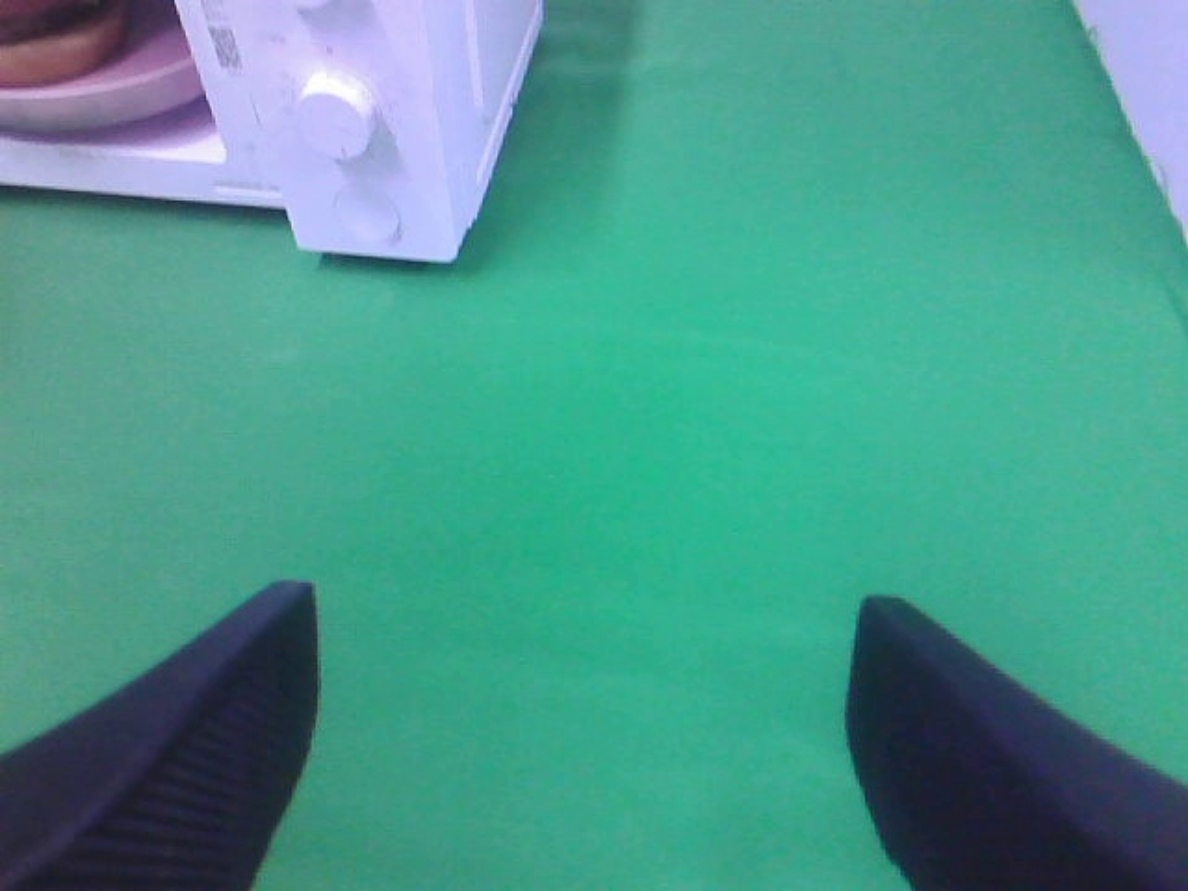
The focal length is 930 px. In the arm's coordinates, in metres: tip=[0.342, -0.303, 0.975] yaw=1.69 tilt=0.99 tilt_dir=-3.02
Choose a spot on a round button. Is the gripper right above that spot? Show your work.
Round button: pixel (336, 106)
Going straight down, the gripper lands: below the picture
Offset right in the picture ≈ -0.116 m
Offset up in the picture ≈ 0.328 m
Picture right, in the arm's axes = (cos(yaw), sin(yaw)) = (cos(1.69), sin(1.69)) = (-0.119, 0.993)
Picture up, in the arm's axes = (-sin(yaw), cos(yaw)) = (-0.993, -0.119)
Move = offset right × picture right + offset up × picture up = -0.116 × (-0.119, 0.993) + 0.328 × (-0.993, -0.119) = (-0.312, -0.154) m
Goal = tip + move = (0.342, -0.303) + (-0.312, -0.154) = (0.030, -0.457) m
Distance to move = √((-0.312)² + (-0.154)²) = 0.348 m
Lined up (within 0.02 m)? 0.348 ≥ 0.02, so no
